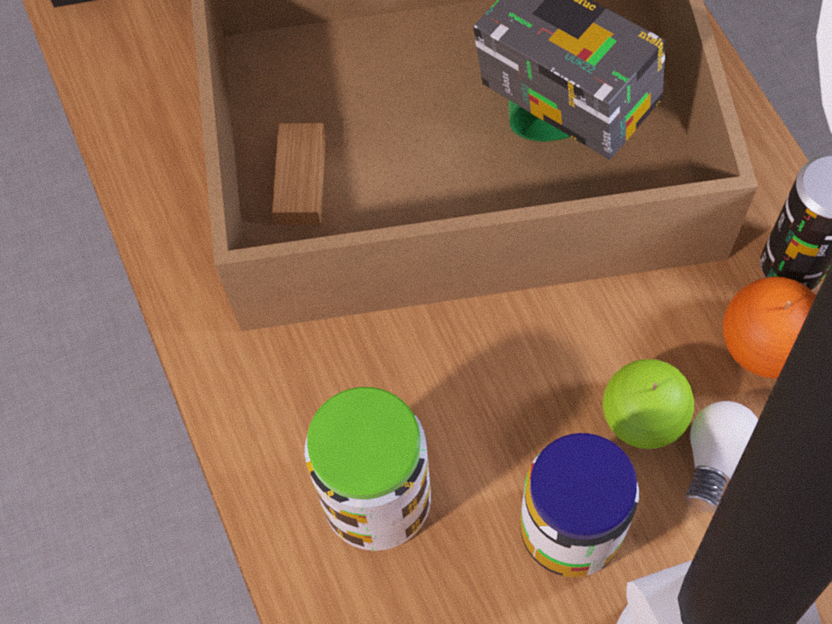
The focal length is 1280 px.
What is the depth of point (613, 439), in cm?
98.9
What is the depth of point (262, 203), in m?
1.08
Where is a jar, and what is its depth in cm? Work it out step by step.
Location: (370, 467)
Edge pixels: (315, 488), (425, 447)
Apparent size = sqrt((425 - 315)^2 + (488 - 447)^2) = 117 px
Actual size: about 7.8 cm
Distance from the camera = focal length * actual size / apparent size = 1280 * 7.8 / 117 = 85.3 cm
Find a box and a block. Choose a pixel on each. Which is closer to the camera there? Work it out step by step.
Box: pixel (573, 67), depth: about 93.6 cm
Block: pixel (299, 174), depth: about 106.6 cm
Depths: 93.6 < 106.6
Closer: box
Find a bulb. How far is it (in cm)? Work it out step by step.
Location: (717, 451)
Edge pixels: (687, 502), (734, 402)
Apparent size = sqrt((734 - 687)^2 + (502 - 402)^2) = 110 px
Actual size: about 8.2 cm
Distance from the camera = focal length * actual size / apparent size = 1280 * 8.2 / 110 = 95.4 cm
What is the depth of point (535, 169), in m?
1.09
